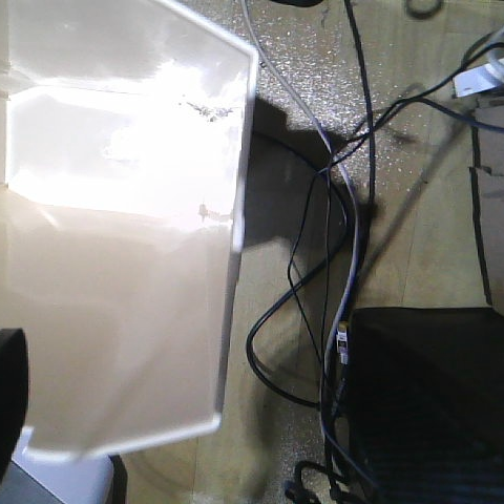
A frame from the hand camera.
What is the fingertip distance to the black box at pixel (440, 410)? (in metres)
It measures 0.054 metres.
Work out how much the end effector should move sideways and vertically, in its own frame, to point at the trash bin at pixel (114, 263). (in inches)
In the end effector's frame, pointing the fingers straight at the trash bin at pixel (114, 263) calls for a shift of 2.6 inches to the left and 4.9 inches down.
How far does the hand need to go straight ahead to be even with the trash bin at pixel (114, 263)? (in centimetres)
The trash bin at pixel (114, 263) is 33.6 centimetres ahead.
